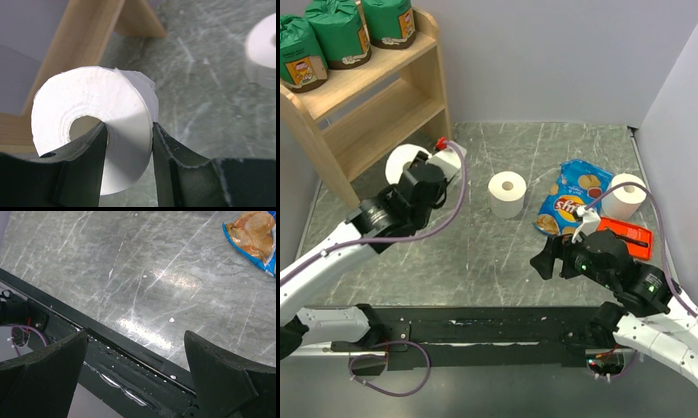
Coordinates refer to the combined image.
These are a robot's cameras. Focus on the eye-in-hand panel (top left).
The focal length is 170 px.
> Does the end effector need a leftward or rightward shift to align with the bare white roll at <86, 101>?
Aligning the TCP with the bare white roll at <86, 101> requires a shift to the left.
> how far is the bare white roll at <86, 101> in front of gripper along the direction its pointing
Depth-wise, along the approach, the bare white roll at <86, 101> lies in front of the fingers by 6 millimetres.
